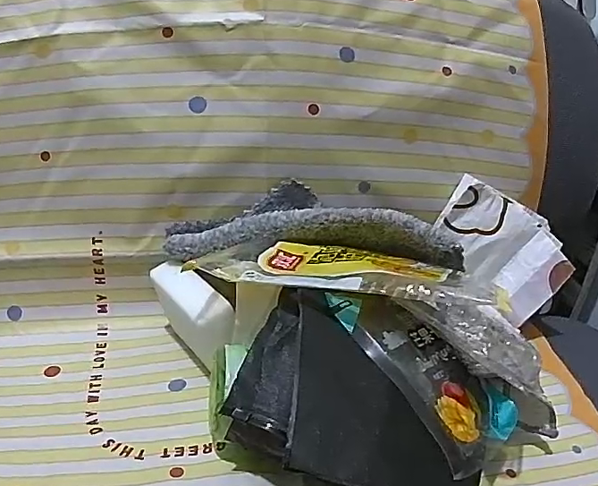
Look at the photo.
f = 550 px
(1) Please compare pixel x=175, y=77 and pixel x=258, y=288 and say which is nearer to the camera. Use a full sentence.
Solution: Of pixel x=175, y=77 and pixel x=258, y=288, the lower depth value goes to pixel x=258, y=288.
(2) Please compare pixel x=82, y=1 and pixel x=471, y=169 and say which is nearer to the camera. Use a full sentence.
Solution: Of pixel x=82, y=1 and pixel x=471, y=169, the lower depth value goes to pixel x=82, y=1.
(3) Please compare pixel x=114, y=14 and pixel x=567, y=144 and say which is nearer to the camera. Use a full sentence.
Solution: Of pixel x=114, y=14 and pixel x=567, y=144, the lower depth value goes to pixel x=114, y=14.
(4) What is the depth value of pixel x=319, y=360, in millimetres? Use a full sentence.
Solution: Relative to the camera, pixel x=319, y=360 sits at a depth of 314 millimetres.
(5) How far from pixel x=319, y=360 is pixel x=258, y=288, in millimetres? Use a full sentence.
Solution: Going straight from pixel x=258, y=288 to pixel x=319, y=360 covers 84 millimetres.
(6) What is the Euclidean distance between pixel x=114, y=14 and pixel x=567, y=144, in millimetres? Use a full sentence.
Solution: From pixel x=114, y=14 to pixel x=567, y=144 it is 467 millimetres.
